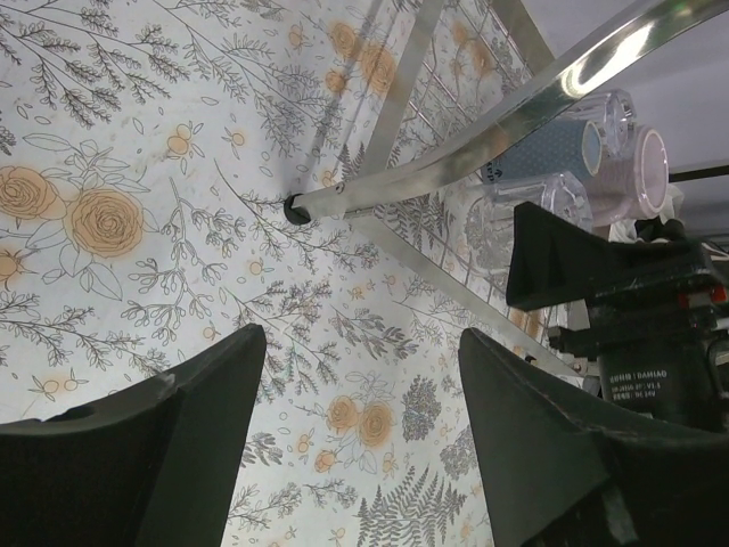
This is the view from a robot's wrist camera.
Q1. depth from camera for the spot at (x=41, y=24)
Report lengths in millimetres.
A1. 230 millimetres.

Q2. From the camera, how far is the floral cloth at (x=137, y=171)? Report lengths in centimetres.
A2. 26.0 centimetres.

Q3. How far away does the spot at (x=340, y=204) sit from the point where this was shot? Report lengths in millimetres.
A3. 290 millimetres.

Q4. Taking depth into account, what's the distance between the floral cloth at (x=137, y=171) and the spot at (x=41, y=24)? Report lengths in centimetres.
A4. 8.3 centimetres.

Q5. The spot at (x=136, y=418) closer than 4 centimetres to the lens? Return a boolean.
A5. False

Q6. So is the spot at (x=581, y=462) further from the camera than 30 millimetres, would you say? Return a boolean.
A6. True

